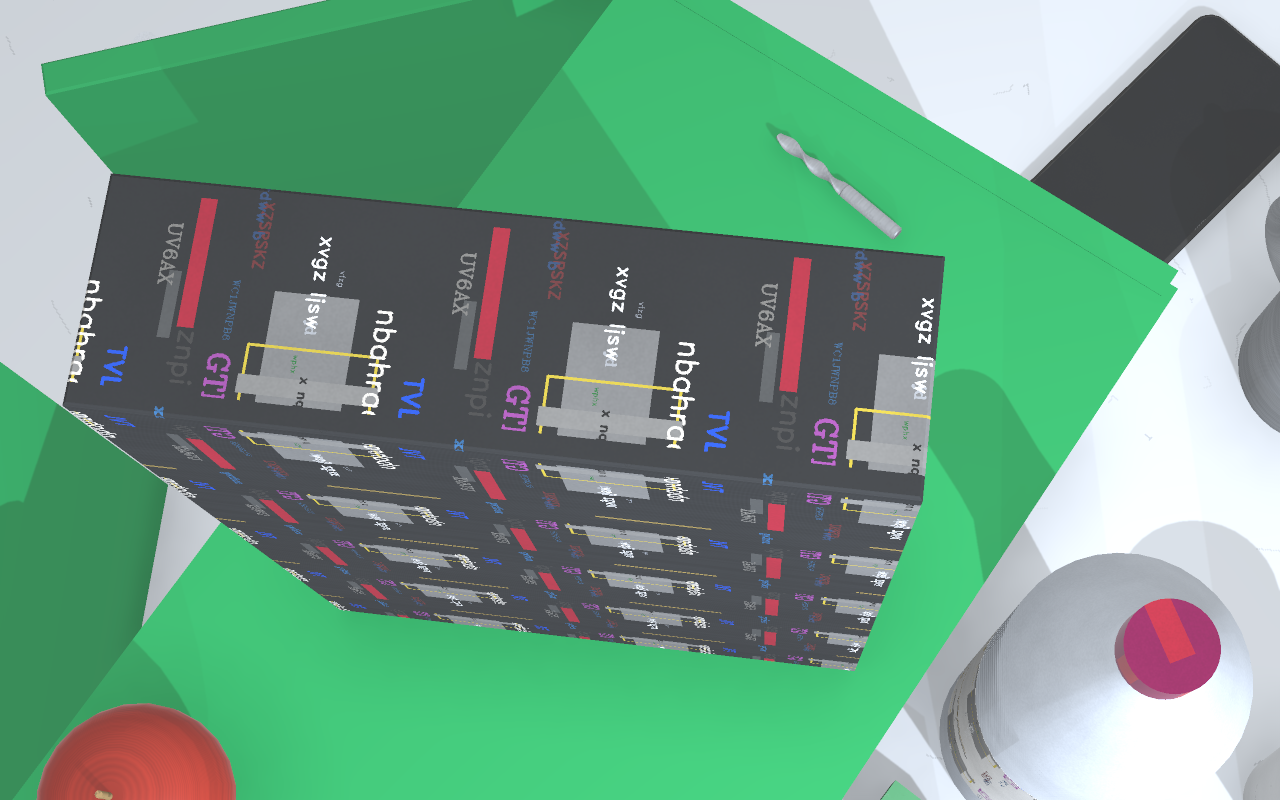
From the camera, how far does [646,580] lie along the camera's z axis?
1.797 feet

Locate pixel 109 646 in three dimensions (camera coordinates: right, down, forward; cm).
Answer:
(-24.6, 11.5, 89.5)

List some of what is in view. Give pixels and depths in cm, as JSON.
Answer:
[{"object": "phone", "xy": [1175, 140], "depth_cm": 96.5}, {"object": "box", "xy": [523, 410], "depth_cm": 41.2}]

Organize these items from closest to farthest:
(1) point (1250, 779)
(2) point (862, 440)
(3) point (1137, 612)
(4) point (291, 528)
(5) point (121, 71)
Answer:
(2) point (862, 440)
(4) point (291, 528)
(3) point (1137, 612)
(5) point (121, 71)
(1) point (1250, 779)

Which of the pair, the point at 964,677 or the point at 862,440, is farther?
the point at 964,677

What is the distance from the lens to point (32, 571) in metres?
0.795

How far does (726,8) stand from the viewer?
75.2cm

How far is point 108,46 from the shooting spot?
102.2 centimetres

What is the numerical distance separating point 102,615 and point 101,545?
34mm

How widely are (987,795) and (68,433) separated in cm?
42.3

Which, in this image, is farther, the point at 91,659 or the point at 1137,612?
the point at 91,659

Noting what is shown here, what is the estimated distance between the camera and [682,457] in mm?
407

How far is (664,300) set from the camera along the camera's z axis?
0.417 meters

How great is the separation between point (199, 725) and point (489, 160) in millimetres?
350

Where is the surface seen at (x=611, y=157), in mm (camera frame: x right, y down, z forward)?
(-11, -93, 740)

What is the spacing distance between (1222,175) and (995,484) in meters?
0.338

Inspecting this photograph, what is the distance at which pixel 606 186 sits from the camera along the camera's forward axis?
0.737 m

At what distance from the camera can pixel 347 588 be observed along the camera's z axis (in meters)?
0.642
